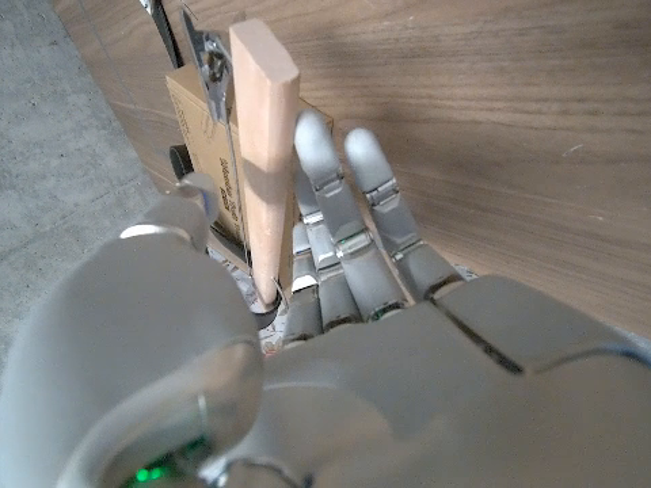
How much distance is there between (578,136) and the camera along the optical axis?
0.152 m

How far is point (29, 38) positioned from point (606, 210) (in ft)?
3.204

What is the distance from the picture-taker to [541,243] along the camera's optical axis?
192 millimetres

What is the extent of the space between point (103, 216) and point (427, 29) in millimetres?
928

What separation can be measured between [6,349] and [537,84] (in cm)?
114.2

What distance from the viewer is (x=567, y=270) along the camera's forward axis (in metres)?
0.190

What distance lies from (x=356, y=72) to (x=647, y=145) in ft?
0.508

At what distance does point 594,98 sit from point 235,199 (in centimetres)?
27.1

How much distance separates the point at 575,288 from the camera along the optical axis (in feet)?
0.633

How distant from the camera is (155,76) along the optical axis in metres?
0.452

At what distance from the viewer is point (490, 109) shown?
17.1 cm

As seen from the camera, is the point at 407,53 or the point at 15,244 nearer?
the point at 407,53

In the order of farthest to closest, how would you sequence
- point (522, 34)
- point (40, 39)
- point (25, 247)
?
1. point (25, 247)
2. point (40, 39)
3. point (522, 34)

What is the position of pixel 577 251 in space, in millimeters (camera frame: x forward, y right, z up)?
(181, 141, -4)

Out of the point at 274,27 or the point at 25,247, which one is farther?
the point at 25,247

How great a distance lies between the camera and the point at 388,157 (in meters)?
0.234

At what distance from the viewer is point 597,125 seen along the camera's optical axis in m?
0.146

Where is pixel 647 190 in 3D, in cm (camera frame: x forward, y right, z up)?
(14.7, 14.4, 2.2)

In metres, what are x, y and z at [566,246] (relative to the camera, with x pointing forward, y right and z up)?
(0.183, 0.137, -0.001)

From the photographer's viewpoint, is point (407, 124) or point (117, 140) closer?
point (407, 124)

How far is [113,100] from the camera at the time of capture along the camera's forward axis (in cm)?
69.2

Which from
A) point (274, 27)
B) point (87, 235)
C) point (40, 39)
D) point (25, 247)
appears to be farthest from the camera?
point (87, 235)

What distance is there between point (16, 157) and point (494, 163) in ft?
3.076
